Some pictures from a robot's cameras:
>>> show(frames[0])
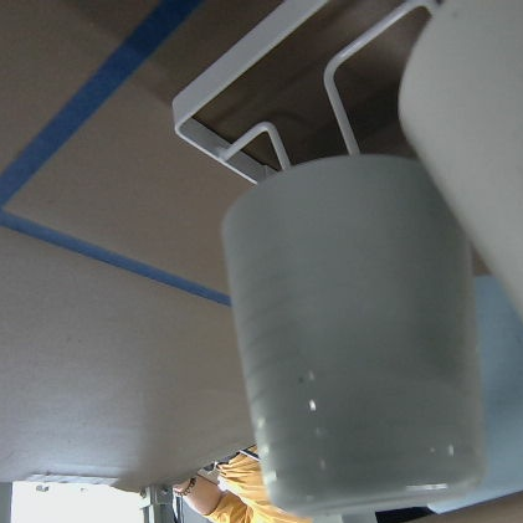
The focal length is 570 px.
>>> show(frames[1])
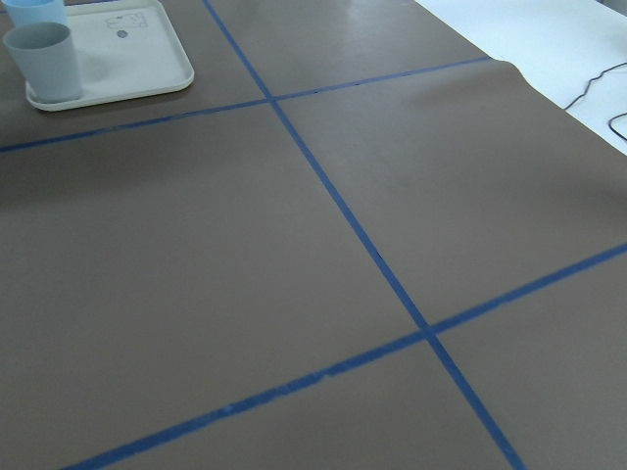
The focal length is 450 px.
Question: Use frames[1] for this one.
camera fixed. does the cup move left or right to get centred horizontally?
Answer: Right.

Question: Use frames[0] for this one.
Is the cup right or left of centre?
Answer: Right.

